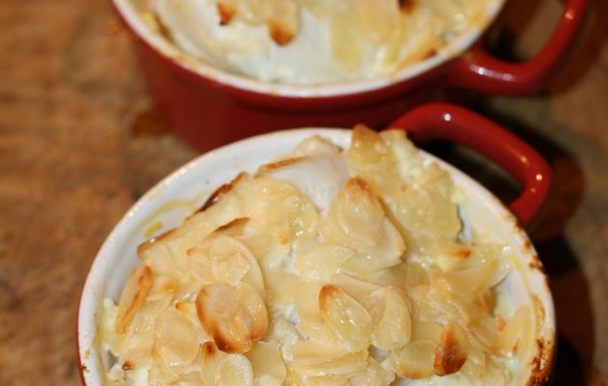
The longest side of the baked gratin at (323, 281) is approximately 8.9 cm.
In reality, the golden browned almond at (232, 316) is 1.3 cm wide.
